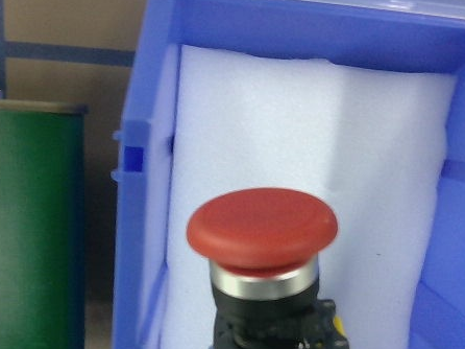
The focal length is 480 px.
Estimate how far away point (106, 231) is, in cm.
33.9
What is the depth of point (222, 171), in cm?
30.4
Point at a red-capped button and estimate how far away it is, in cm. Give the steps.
Pixel: (263, 231)
Edges: (187, 231), (336, 231)
Size in pixels = 336 - 187 = 149 px
Physical size ~ 4.3 cm
Depth = focal length * physical size / size in pixels = 480 * 4.3 / 149 = 13.9 cm
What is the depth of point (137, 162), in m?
0.194
